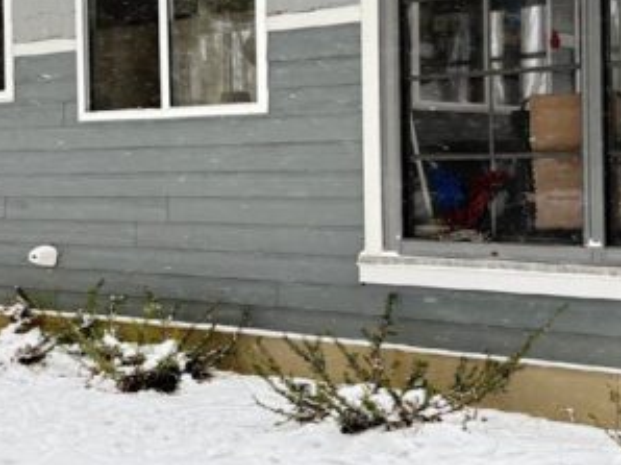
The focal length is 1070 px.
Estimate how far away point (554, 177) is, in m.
4.52
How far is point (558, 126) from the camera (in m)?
4.50
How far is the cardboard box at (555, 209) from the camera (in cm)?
452.3
